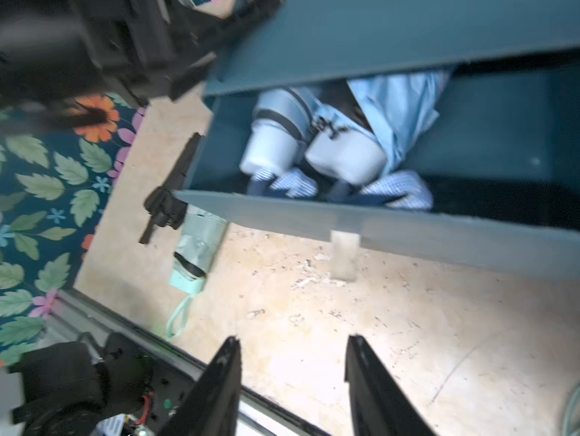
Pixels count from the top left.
Per the end effector's camera, does it need to go up or down to point at the top drawer at (336, 33)?

up

Which way is the top drawer at (336, 33), left or right of the gripper jaws?

right

Along the approach vector, what's the offset from the TCP to the top drawer at (336, 33) (metres)? Roughly is fine. Digits only.

0.08

